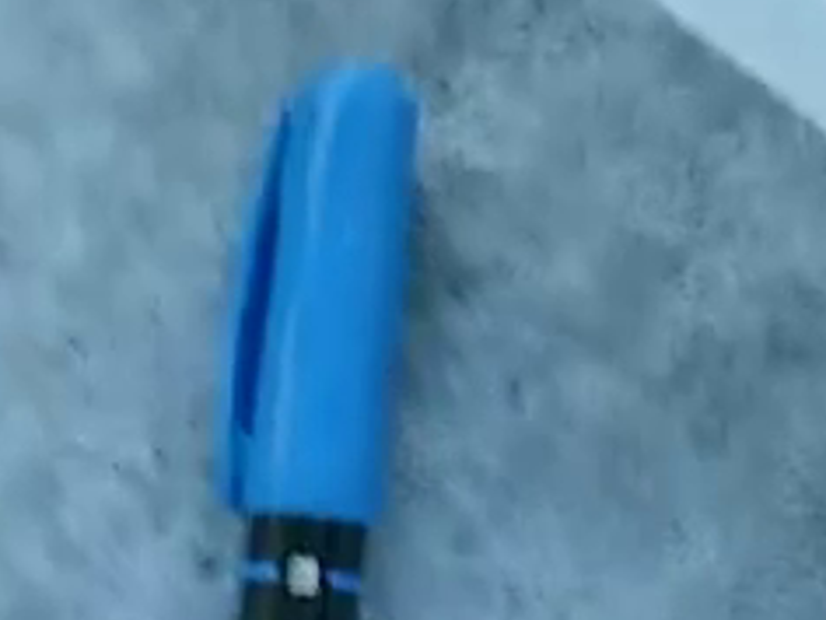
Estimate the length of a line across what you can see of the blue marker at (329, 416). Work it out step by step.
Actual size ≈ 1.5 cm
Edge pixels: (222, 406), (389, 423)
Apparent size = √((389 − 222)² + (423 − 406)²) = 168 px
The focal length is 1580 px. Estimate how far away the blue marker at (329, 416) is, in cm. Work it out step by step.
Distance from the camera = focal length × actual size / apparent size = 1580 × 1.5 / 168 = 14.1 cm
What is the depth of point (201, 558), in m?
0.147
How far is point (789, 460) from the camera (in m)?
0.142
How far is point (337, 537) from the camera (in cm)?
13.9
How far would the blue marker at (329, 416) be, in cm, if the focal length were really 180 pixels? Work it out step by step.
Distance from the camera = focal length × actual size / apparent size = 180 × 1.5 / 168 = 1.6 cm
